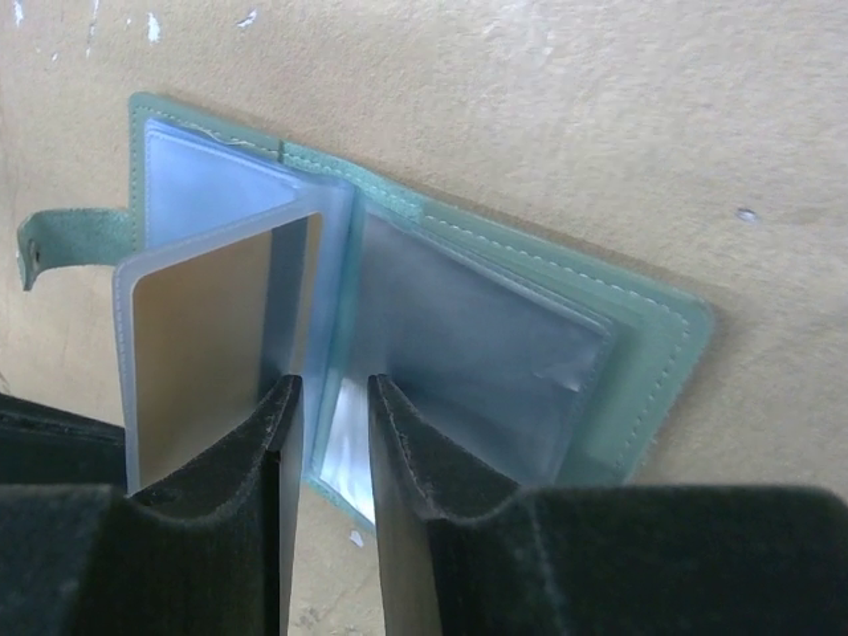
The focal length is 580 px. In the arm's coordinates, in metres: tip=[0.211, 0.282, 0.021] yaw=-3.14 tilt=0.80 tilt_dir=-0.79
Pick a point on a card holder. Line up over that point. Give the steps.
Card holder: pixel (300, 270)
Going straight down, the gripper lands at: (353, 374)
Offset right in the image ≈ -0.006 m
Offset up in the image ≈ 0.031 m
Image right, in the arm's axes = (cos(yaw), sin(yaw)) = (cos(-3.14), sin(-3.14)) = (-1.000, -0.002)
Image up, in the arm's axes = (-sin(yaw), cos(yaw)) = (0.002, -1.000)
Move = offset right * image right + offset up * image up = -0.006 * (-1.000, -0.002) + 0.031 * (0.002, -1.000) = (0.006, -0.031) m
New position = tip + move = (0.211, 0.282) + (0.006, -0.031) = (0.217, 0.251) m
Distance to move = sqrt(0.006^2 + (-0.031)^2) = 0.032 m
Lined up to begin with (within 0.02 m)? 0.032 >= 0.02, so no
